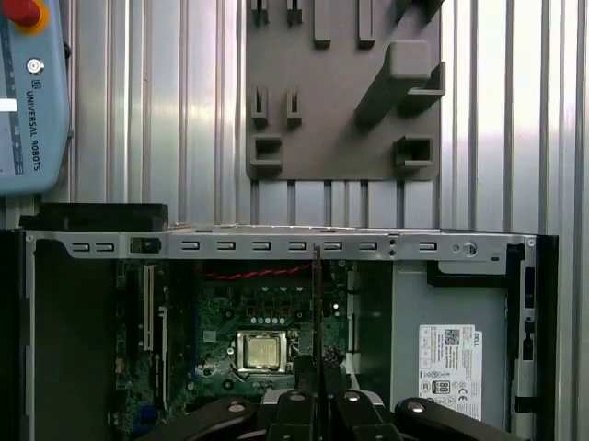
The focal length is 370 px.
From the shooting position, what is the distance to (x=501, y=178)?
1.300 ft

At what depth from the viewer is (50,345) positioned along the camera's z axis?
0.838ft

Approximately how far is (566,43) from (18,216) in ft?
2.057

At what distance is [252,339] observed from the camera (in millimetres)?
377

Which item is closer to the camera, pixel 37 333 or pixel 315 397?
pixel 315 397

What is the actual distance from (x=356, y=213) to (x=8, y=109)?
368 mm

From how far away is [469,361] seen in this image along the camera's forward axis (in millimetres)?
242

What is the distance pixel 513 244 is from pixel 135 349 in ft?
1.179

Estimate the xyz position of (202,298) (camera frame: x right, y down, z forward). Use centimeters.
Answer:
(-9.6, 7.7, 38.2)

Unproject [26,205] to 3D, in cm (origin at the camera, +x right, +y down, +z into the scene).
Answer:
(-29.1, -2.1, 39.0)

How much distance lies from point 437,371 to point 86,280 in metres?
0.297

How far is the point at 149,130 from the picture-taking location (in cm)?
39.2

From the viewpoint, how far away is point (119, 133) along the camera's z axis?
0.391 m

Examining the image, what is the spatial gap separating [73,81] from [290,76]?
0.770 feet

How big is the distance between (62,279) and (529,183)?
0.462 metres

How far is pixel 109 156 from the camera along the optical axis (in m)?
0.392

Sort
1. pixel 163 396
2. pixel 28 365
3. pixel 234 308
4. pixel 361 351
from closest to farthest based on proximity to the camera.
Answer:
pixel 28 365, pixel 163 396, pixel 361 351, pixel 234 308

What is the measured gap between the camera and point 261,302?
382mm

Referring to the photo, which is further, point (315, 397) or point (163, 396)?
point (163, 396)

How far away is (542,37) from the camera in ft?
1.299

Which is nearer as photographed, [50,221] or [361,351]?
[50,221]

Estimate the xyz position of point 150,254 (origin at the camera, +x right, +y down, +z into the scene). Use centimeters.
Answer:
(-8.9, 1.8, 22.5)

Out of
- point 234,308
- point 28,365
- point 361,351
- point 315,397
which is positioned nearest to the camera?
point 315,397
